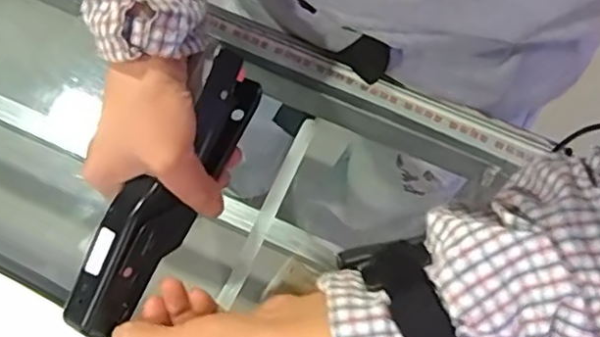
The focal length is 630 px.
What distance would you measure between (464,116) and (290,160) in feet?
0.415

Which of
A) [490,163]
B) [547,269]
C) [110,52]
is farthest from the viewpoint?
[490,163]

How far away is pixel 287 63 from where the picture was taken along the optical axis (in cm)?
45.6

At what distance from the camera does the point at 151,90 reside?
0.326 m

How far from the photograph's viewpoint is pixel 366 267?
1.031 ft

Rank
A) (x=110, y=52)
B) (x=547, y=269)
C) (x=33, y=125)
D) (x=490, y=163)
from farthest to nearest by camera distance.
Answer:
(x=33, y=125) > (x=490, y=163) > (x=110, y=52) > (x=547, y=269)

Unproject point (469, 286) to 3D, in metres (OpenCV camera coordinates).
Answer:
(0.074, 0.052, 0.274)

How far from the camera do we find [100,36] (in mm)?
326

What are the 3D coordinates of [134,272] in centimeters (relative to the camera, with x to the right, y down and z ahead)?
(-9.1, 5.8, 34.6)

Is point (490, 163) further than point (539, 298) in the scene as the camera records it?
Yes

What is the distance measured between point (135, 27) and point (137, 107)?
0.135 ft

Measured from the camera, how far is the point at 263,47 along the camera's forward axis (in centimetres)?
45.7

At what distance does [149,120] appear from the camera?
0.327m

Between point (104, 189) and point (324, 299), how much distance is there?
142 mm

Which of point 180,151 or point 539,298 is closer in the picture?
point 539,298

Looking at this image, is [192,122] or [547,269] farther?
[192,122]

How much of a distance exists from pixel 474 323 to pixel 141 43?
212 millimetres

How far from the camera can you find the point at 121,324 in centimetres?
34.1

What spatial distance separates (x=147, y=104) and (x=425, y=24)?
0.147 meters

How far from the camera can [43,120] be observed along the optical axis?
42.97 inches

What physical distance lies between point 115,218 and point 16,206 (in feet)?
3.618

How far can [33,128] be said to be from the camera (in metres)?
1.082

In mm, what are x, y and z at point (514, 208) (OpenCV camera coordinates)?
(103, 19, 302)
